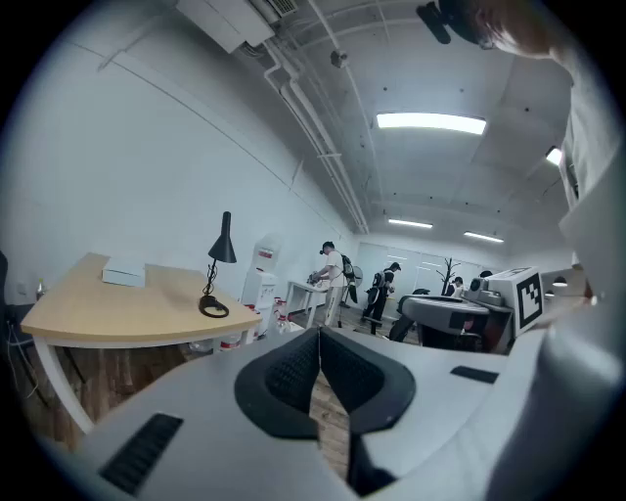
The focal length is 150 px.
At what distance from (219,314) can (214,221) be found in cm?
105.9

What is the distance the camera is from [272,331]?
1.391 m

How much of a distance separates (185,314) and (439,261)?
5.826 m

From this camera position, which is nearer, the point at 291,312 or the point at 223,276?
the point at 223,276

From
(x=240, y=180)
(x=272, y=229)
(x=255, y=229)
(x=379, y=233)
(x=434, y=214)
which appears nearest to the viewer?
(x=240, y=180)

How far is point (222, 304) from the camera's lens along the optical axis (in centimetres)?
69.9

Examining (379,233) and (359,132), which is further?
(379,233)

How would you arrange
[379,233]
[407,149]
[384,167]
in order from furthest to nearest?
[379,233] → [384,167] → [407,149]

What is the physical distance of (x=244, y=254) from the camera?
1679 mm

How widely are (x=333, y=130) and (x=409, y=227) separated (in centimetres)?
423.4

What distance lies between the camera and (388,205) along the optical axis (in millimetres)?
4415

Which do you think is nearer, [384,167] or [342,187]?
[342,187]

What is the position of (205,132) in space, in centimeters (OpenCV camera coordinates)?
(-101.6, -111.7, 95.4)

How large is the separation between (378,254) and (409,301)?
527.6 centimetres

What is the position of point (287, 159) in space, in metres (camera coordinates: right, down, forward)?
(-0.412, -1.375, 1.938)

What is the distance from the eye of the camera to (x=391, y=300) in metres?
4.382

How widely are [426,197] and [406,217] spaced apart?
3.862 feet

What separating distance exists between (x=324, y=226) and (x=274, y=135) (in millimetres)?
2091

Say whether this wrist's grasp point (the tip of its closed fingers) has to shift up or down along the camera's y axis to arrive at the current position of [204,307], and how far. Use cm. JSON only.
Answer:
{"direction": "down", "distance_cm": 22.5}

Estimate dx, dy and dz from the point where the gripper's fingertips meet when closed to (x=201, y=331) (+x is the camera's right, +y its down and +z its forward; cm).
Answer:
(-45.1, 25.4, 33.7)

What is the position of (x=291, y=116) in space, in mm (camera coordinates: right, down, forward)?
(-354, -2078, 1774)

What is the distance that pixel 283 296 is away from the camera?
8.123 feet

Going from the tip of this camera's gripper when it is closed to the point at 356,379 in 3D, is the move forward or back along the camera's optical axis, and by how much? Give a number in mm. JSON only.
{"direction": "back", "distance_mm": 43}

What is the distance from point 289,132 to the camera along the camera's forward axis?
1823mm

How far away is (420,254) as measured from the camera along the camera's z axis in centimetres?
433.4

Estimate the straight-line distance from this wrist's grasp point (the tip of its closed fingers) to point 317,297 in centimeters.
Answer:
230.3

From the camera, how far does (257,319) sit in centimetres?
73.2
